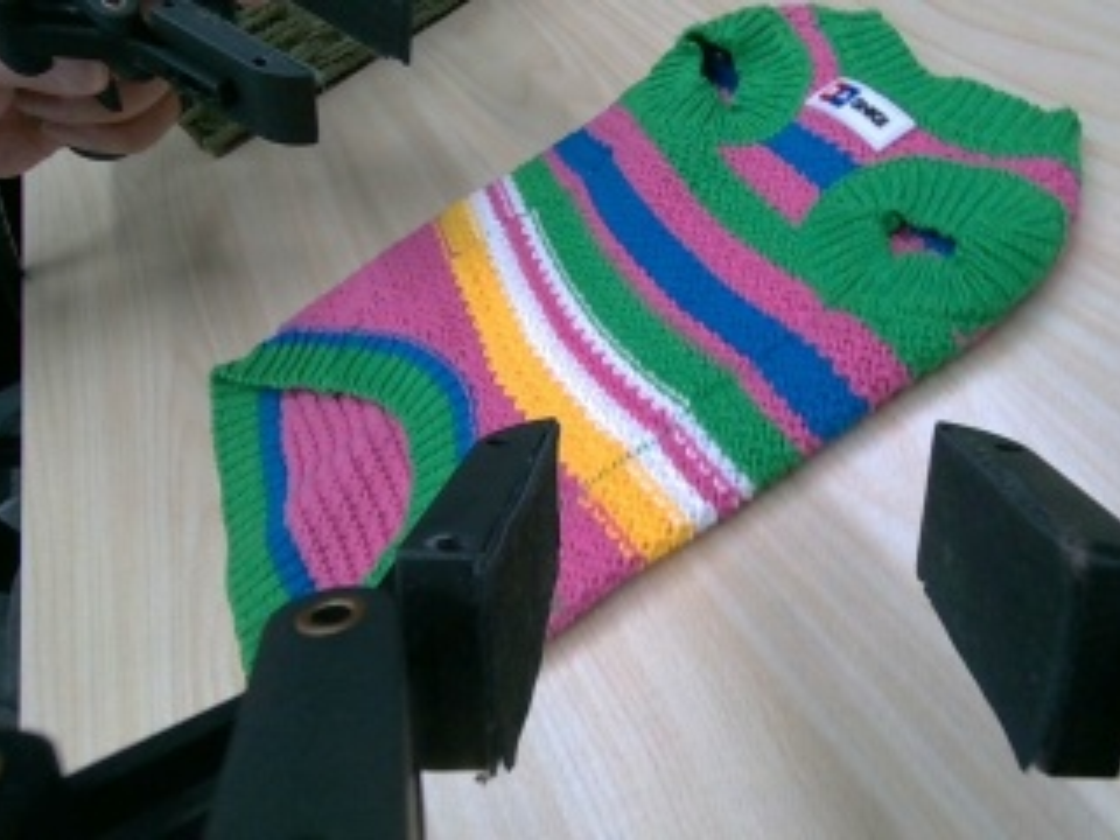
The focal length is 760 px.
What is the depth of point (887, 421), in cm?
18.5
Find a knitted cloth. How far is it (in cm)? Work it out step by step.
Pixel: (691, 288)
Endpoints: (234, 609), (974, 84)
Size in the image = sqrt((974 - 234)^2 + (609 - 84)^2) = 907 px
Actual size: about 25.8 cm
Distance from the camera = focal length * actual size / size in the image = 760 * 25.8 / 907 = 21.6 cm
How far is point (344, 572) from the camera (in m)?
0.207
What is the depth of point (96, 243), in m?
0.361
